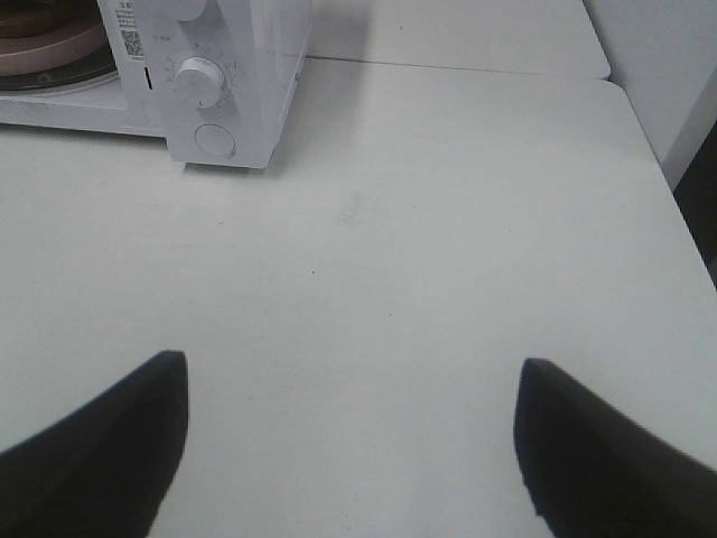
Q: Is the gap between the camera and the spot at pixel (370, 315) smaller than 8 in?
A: no
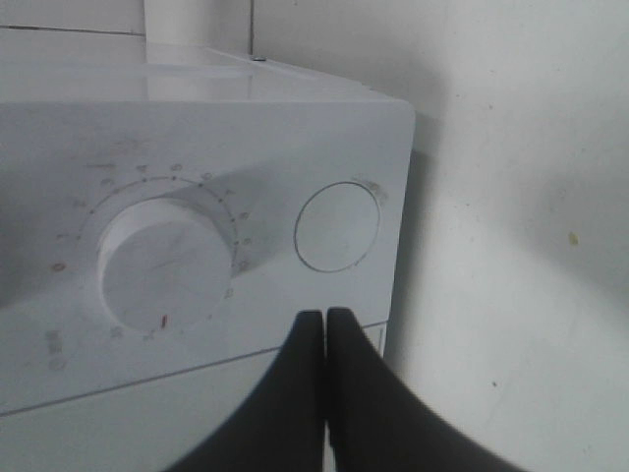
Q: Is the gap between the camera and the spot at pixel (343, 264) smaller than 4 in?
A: no
